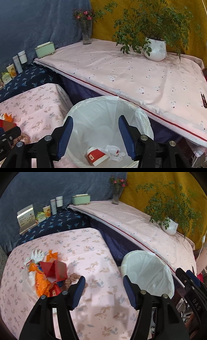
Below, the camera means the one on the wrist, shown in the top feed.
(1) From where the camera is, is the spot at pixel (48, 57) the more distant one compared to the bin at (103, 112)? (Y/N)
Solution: Y.
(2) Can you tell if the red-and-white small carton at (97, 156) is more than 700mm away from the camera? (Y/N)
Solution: N.
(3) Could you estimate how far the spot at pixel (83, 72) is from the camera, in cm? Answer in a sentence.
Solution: The spot at pixel (83, 72) has a depth from the camera of 45.4cm.
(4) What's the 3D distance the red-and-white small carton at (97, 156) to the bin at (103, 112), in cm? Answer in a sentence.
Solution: From the red-and-white small carton at (97, 156) to the bin at (103, 112) it is 17.9cm.
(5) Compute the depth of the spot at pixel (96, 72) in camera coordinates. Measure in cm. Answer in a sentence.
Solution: The range from the camera to the spot at pixel (96, 72) is 45.5cm.
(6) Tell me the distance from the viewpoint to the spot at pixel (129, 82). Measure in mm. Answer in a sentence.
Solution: The z-distance from the camera to the spot at pixel (129, 82) is 384mm.
